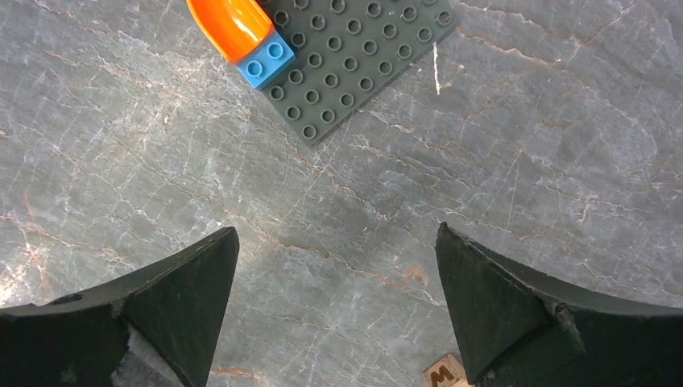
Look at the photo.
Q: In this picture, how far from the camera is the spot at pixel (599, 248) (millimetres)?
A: 273 mm.
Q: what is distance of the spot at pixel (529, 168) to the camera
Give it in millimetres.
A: 256 mm.
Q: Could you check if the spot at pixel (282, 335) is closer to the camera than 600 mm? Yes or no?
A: Yes.
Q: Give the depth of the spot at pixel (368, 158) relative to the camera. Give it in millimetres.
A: 248 mm.
